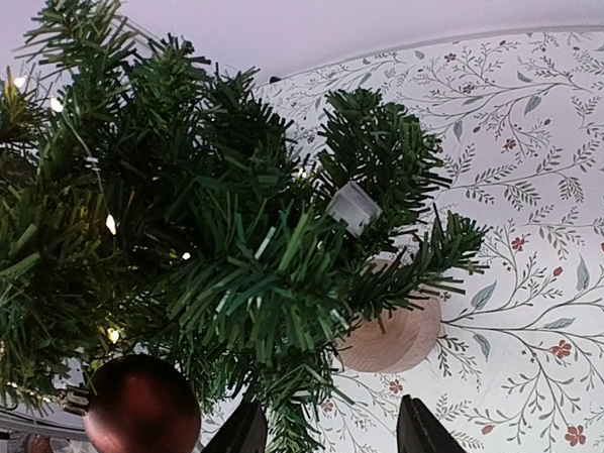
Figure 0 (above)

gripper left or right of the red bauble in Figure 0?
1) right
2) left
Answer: 1) right
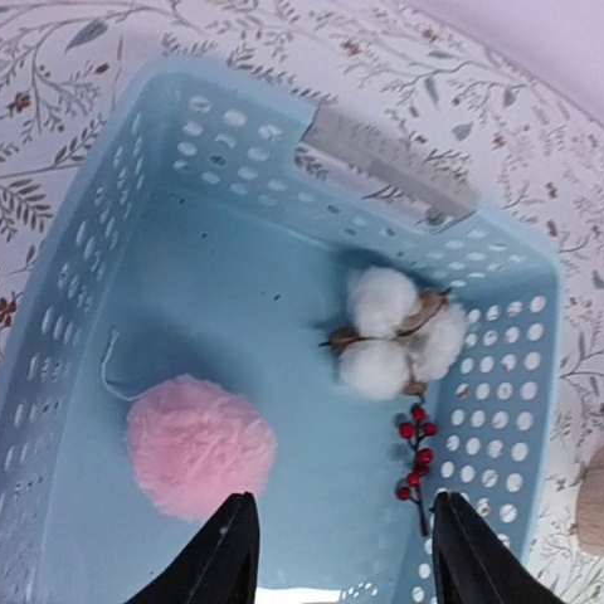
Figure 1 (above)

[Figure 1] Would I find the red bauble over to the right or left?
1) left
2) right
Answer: 2) right
